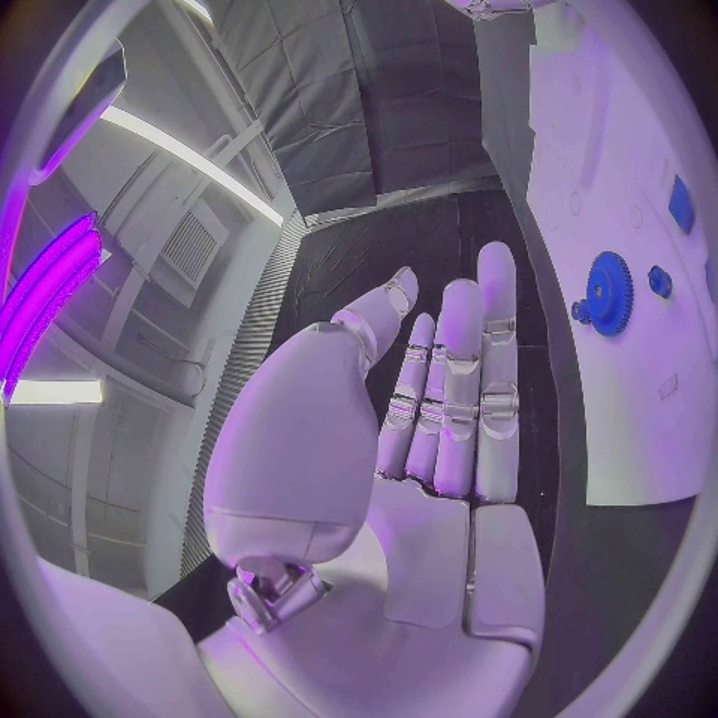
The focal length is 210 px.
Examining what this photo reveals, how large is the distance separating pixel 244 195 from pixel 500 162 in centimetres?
185.0

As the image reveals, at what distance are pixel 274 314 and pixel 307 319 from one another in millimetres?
308

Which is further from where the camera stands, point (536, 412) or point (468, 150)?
point (468, 150)

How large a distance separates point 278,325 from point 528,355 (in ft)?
4.037

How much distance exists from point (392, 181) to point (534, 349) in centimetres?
108.0

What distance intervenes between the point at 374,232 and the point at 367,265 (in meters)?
0.224

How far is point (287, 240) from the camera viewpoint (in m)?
1.557

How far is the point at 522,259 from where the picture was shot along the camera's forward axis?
69.5 centimetres

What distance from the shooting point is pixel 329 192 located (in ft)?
3.911

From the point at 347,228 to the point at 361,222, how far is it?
0.314ft

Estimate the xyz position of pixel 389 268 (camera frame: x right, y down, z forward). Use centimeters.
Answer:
(13.1, -35.9, 95.6)

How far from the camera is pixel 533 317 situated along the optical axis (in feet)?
2.012

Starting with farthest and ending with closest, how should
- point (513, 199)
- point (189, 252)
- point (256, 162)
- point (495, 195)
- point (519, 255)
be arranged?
point (256, 162), point (189, 252), point (495, 195), point (519, 255), point (513, 199)

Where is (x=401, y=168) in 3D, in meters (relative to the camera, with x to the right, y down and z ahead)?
(0.230, -0.912, 0.999)

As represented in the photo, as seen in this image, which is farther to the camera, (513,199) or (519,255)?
(519,255)

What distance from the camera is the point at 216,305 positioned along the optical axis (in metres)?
1.586

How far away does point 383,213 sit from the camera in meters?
1.154

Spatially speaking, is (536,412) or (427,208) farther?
(427,208)

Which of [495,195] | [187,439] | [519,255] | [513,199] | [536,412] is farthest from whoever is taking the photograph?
[187,439]

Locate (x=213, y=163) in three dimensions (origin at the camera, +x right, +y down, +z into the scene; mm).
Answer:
(-1104, -1161, 995)

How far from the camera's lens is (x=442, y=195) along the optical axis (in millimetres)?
1026

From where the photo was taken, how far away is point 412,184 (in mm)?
1062

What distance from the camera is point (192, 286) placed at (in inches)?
58.46
